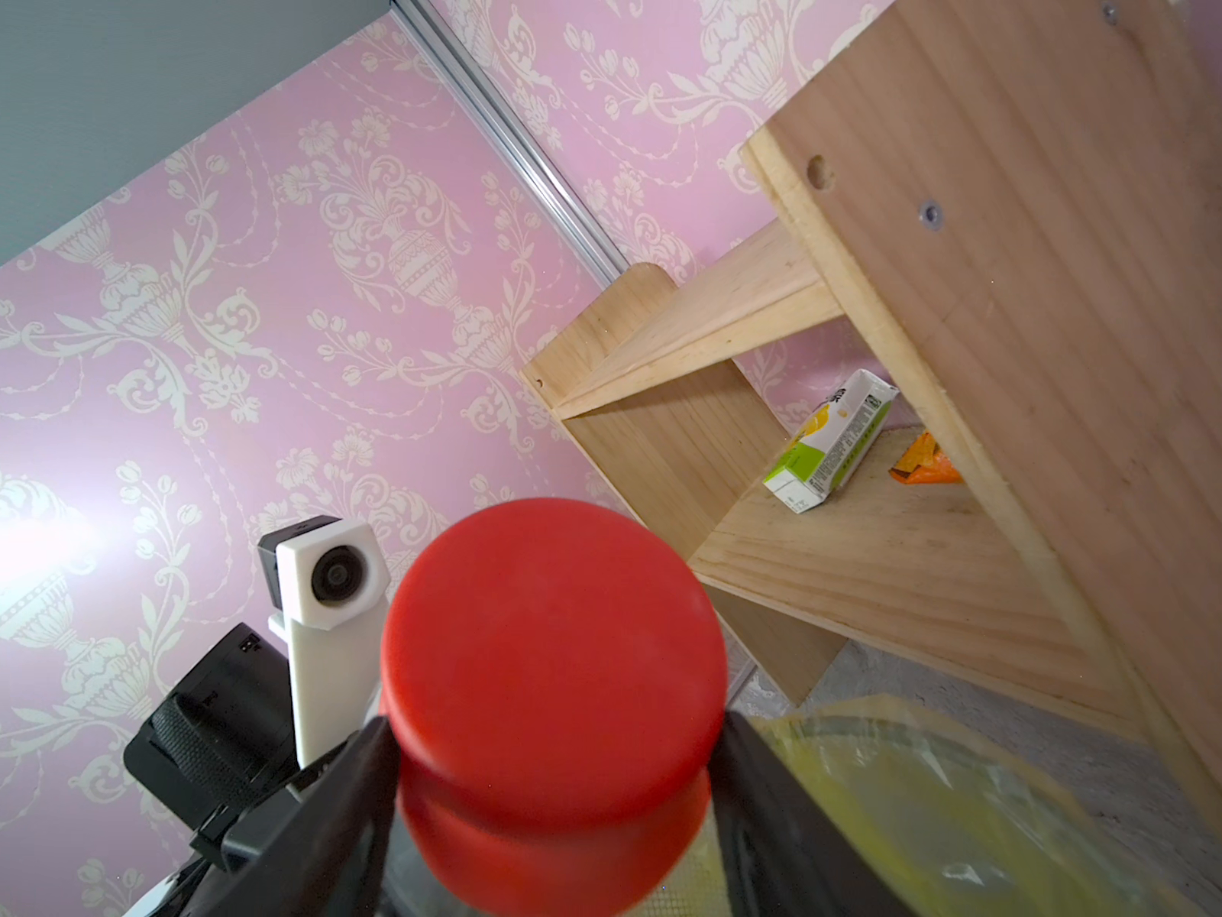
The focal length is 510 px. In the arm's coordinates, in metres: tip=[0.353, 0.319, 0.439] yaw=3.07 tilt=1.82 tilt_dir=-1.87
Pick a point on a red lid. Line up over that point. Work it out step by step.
Red lid: pixel (552, 659)
Spot straight below the gripper: (551, 743)
Gap right in the image ≈ 0.014 m
Gap up in the image ≈ -0.011 m, after correcting for the viewing angle (in raw pixels, the point is above the landing spot)
Image right, in the arm's axes = (cos(yaw), sin(yaw)) = (cos(3.07), sin(3.07)) = (-0.997, 0.072)
Image up, in the arm's axes = (-sin(yaw), cos(yaw)) = (-0.072, -0.997)
Move = gap right × image right + gap up × image up = 0.014 × (-0.997, 0.072) + (-0.011) × (-0.072, -0.997) = (-0.013, 0.012) m
New position = tip + move = (0.353, 0.319) + (-0.013, 0.012) = (0.340, 0.331) m
Distance to move = √((-0.013)² + 0.012²) = 0.018 m
Already lined up (within 0.02 m)? 0.018 < 0.02, so yes
